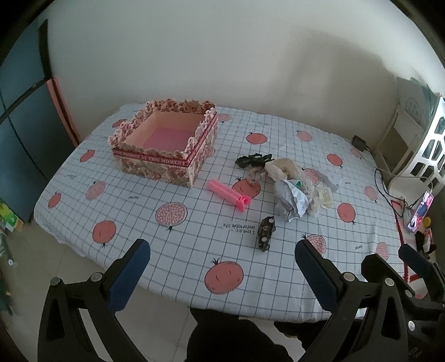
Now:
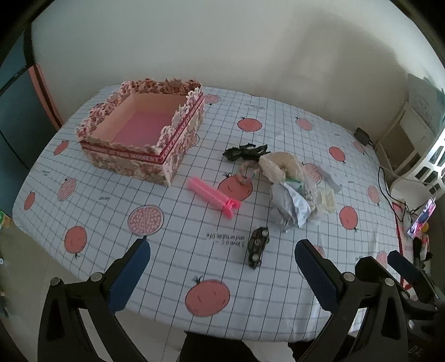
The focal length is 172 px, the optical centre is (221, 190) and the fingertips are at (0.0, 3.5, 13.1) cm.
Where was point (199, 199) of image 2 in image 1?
[217, 197]
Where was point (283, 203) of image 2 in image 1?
[284, 195]
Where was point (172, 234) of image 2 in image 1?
[194, 225]
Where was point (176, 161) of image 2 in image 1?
[197, 167]
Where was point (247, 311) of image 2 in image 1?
[258, 289]
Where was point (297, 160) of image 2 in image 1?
[296, 164]
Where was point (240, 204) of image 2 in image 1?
[250, 200]
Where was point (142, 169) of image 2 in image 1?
[170, 172]
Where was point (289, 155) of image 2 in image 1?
[290, 160]
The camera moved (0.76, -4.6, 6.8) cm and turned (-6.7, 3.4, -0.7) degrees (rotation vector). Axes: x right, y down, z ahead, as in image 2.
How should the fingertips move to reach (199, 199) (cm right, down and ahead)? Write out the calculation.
Match in image 1: (217, 197)
Lens distortion: small
Corrected for the turn = (217, 197) rotated by (6.7, -3.4, 0.7) degrees = (207, 177)
Disparity in y = 177 - 199 = -22 px
Pixels from centre = 177 - 190 = -13 px
Depth = (focal length * move down - pixels from centre * move ahead) / disparity = (172 * (-4.6) - (-13) * 6.8) / (-22) = (-791.2 - (-88.4)) / (-22) = -702.8 / (-22) = 31.9 cm
Right of the camera = (x - centre x) * depth / focal length = (199 - 221) * 31.9 / 172 = -4.1 cm
Down from the camera = (y - centre y) * depth / focal length = (199 - 190) * 31.9 / 172 = 1.7 cm
Offset = (right, down, depth) - fingertips = (-4.1, 1.7, 31.9) - (0.0, 3.5, 13.1) = (-4.1, -1.8, 18.8) cm
Would the fingertips close on that exact spot? no
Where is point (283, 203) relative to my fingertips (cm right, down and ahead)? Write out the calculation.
Match in image 1: (284, 195)
Lens distortion: small
Corrected for the turn = (284, 195) rotated by (6.7, -3.4, 0.7) degrees = (273, 176)
Disparity in y = 176 - 203 = -27 px
Pixels from centre = 176 - 190 = -14 px
Depth = (focal length * move down - pixels from centre * move ahead) / disparity = (172 * (-4.6) - (-14) * 6.8) / (-27) = (-791.2 - (-95.2)) / (-27) = -696 / (-27) = 25.8 cm
Right of the camera ~ 9.8 cm
Down from the camera ~ 2.1 cm
Offset = (right, down, depth) - fingertips = (9.8, 2.1, 25.8) - (0.0, 3.5, 13.1) = (9.8, -1.4, 12.7) cm
Would the fingertips close on that exact spot? no
